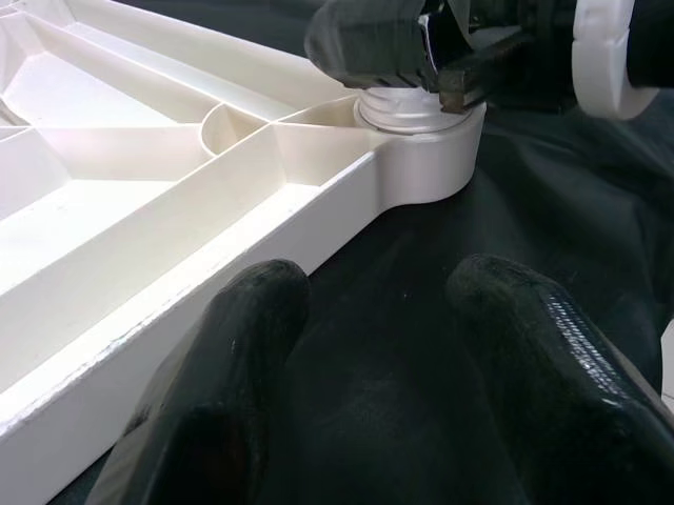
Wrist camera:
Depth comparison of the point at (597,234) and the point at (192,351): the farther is the point at (597,234).
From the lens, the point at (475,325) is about 0.087 m away.
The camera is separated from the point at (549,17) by 0.102 m.
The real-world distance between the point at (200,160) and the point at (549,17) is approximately 0.134 m.
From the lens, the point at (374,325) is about 0.147 m away.
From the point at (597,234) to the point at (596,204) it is 0.014 m.
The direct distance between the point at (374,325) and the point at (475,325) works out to 0.062 m.
